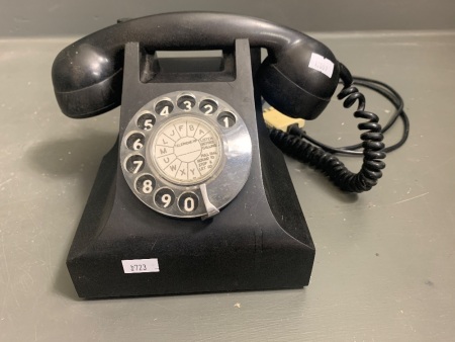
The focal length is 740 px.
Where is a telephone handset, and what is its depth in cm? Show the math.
Location: (192, 118)
Edges: (67, 114), (336, 84)
Size in the image = sqrt((336 - 67)^2 + (114 - 84)^2) = 271 px
Physical size ≈ 19.5 cm
Distance = focal length * physical size / size in the image = 740 * 19.5 / 271 = 53.2 cm
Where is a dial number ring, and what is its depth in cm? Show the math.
Location: (185, 154)
Edges: (119, 155), (251, 153)
Size in the image = sqrt((251 - 119)^2 + (155 - 153)^2) = 132 px
Physical size ≈ 8.8 cm
Distance = focal length * physical size / size in the image = 740 * 8.8 / 132 = 49.3 cm
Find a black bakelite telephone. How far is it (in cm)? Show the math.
Location: (203, 155)
Edges: (140, 294), (261, 21)
Size in the image = sqrt((261 - 140)^2 + (294 - 21)^2) = 299 px
Physical size ≈ 20.5 cm
Distance = focal length * physical size / size in the image = 740 * 20.5 / 299 = 50.7 cm
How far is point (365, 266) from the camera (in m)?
0.540
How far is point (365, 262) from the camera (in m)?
0.542
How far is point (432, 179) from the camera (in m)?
0.618
